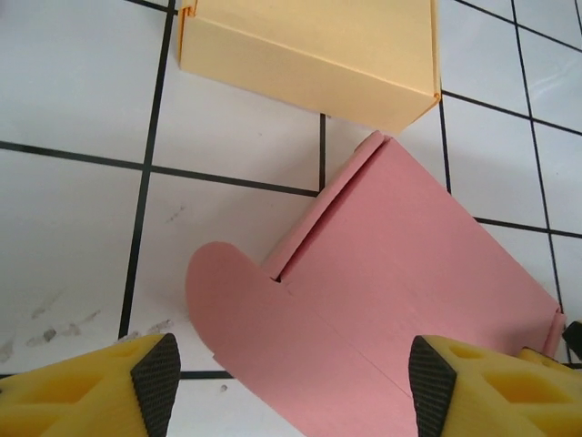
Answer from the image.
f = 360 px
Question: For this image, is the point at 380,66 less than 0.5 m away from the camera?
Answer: Yes

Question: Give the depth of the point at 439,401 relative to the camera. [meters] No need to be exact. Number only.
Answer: 0.08

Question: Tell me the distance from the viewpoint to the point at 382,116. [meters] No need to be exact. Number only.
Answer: 0.23

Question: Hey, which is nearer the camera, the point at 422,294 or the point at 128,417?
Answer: point at 128,417

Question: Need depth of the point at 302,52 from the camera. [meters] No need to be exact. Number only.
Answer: 0.19

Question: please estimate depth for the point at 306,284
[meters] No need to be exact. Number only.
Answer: 0.16

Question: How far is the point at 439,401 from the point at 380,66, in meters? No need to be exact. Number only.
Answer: 0.18

